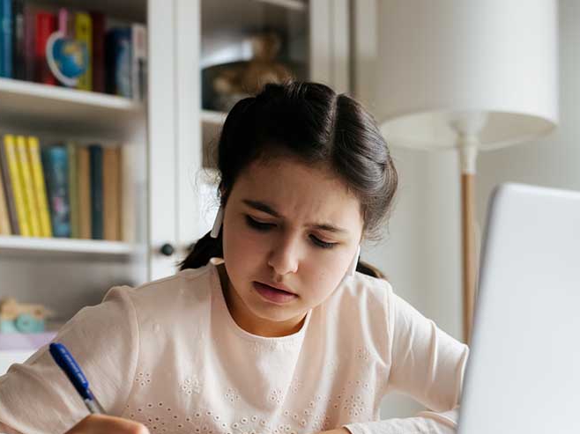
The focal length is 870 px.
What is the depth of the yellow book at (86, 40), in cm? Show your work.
Opposite edges: (83, 11), (83, 89)
Physical size ≈ 20.6 cm
Size in the image = 89 - 11 = 78 px
Depth = focal length × physical size / size in the image = 870 × 20.6 / 78 = 229.8 cm
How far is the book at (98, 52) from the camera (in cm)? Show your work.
Opposite edges: (98, 11), (98, 92)
Physical size ≈ 21.1 cm
Size in the image = 92 - 11 = 81 px
Depth = focal length × physical size / size in the image = 870 × 21.1 / 81 = 226.6 cm
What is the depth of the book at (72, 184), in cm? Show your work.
Opposite edges: (71, 142), (75, 237)
Physical size ≈ 24.7 cm
Size in the image = √((75 - 71)² + (237 - 142)²) = 95 px
Depth = focal length × physical size / size in the image = 870 × 24.7 / 95 = 226.2 cm
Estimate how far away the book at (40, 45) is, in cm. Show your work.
Opposite edges: (46, 10), (44, 83)
Physical size ≈ 18.8 cm
Size in the image = √((46 - 44)² + (83 - 10)²) = 73 px
Depth = focal length × physical size / size in the image = 870 × 18.8 / 73 = 224.1 cm
